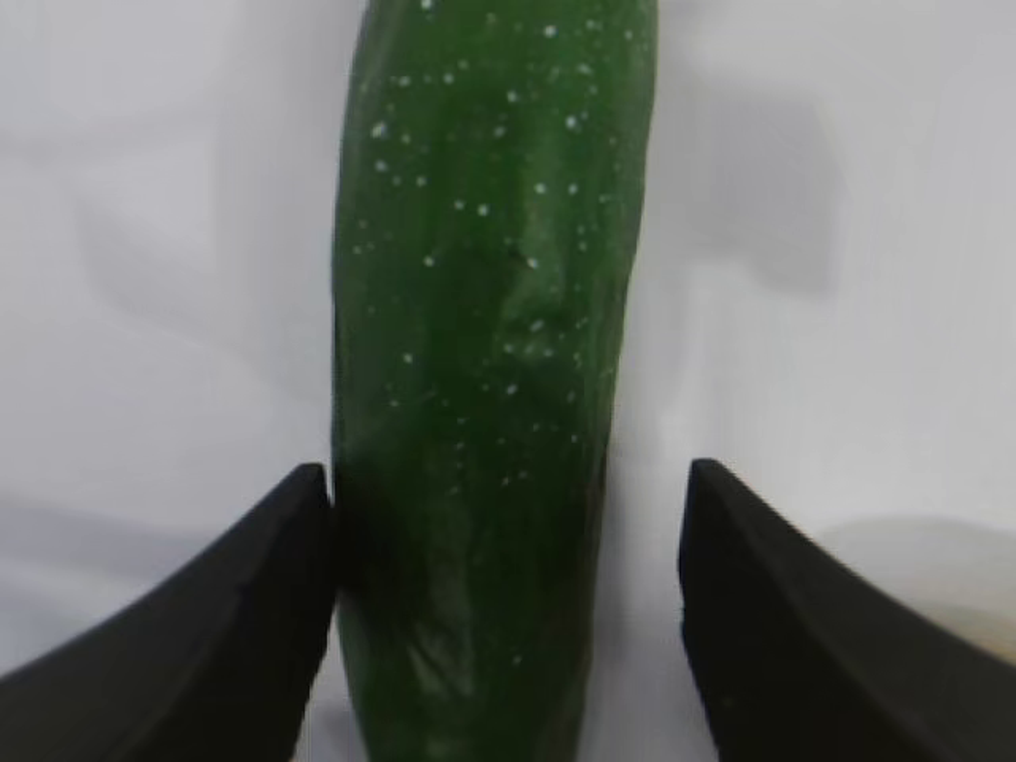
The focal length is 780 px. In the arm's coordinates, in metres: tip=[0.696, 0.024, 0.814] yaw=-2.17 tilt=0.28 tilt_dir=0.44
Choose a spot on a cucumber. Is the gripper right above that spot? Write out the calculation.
Cucumber: pixel (484, 365)
Spot straight below the gripper: (503, 515)
Offset right in the picture ≈ 0.000 m
Offset up in the picture ≈ 0.028 m
Picture right, in the arm's axes = (cos(yaw), sin(yaw)) = (cos(-2.17), sin(-2.17)) = (-0.564, -0.826)
Picture up, in the arm's axes = (-sin(yaw), cos(yaw)) = (0.826, -0.564)
Move = offset right * picture right + offset up * picture up = 0.000 * (-0.564, -0.826) + 0.028 * (0.826, -0.564) = (0.023, -0.016) m
Goal = tip + move = (0.696, 0.024) + (0.023, -0.016) = (0.719, 0.008) m
Distance to move = sqrt(0.023^2 + (-0.016)^2) = 0.028 m
Lined up (within 0.02 m)? 0.028 >= 0.02, so no
